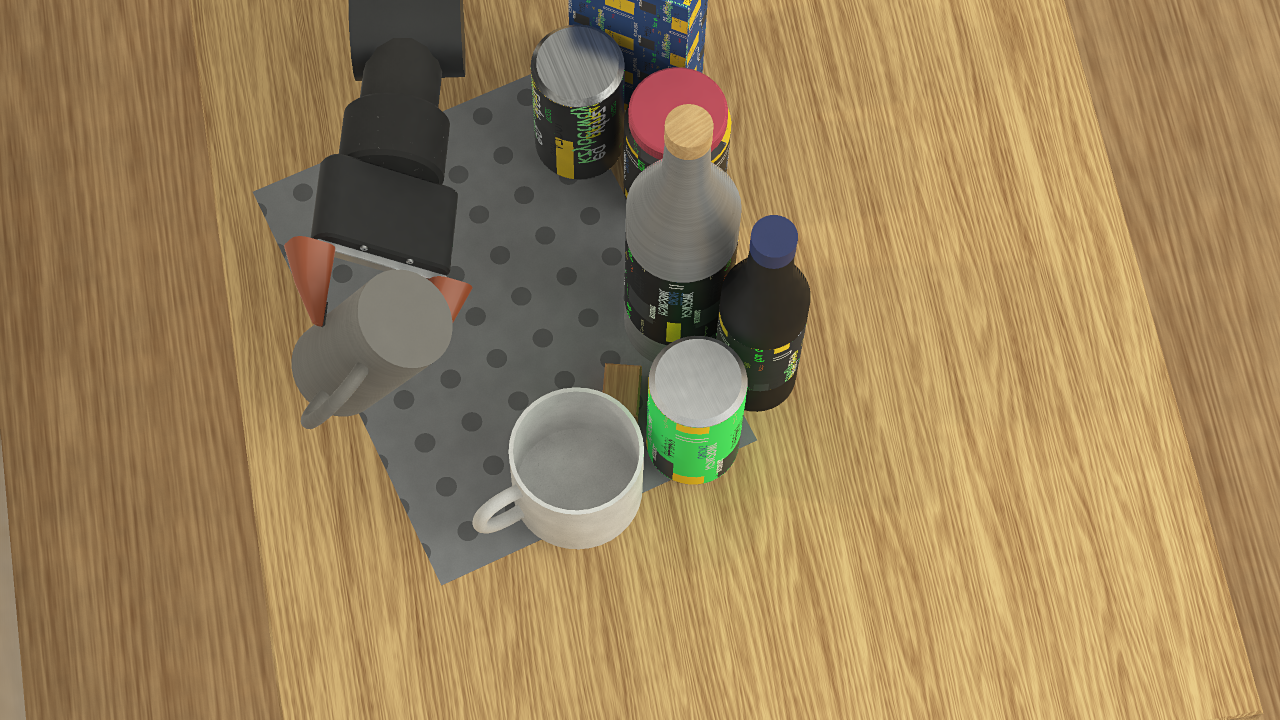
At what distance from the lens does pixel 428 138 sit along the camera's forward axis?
170.0 cm

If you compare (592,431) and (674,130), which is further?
(592,431)

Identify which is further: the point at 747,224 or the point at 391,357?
the point at 747,224

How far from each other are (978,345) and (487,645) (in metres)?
0.42

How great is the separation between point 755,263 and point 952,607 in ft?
1.00

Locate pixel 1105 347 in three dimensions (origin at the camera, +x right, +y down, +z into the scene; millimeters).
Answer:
(337, -9, 1810)

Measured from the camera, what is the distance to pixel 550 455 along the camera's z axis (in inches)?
69.64

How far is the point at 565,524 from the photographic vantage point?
1.70 m

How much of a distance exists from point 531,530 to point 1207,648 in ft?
1.56

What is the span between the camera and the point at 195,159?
2803 millimetres

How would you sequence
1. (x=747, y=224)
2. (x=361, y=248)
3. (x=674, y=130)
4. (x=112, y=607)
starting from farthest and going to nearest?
(x=112, y=607), (x=747, y=224), (x=361, y=248), (x=674, y=130)

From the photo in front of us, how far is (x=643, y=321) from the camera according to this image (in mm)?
1745

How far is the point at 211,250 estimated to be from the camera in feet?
9.06

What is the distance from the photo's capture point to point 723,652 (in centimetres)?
172.0

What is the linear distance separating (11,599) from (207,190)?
510 mm

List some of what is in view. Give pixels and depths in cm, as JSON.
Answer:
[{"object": "can", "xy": [578, 101], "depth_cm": 174.5}]

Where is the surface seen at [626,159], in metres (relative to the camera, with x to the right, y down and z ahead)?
(-0.010, -0.144, 1.790)

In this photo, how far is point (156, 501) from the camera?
8.689 feet
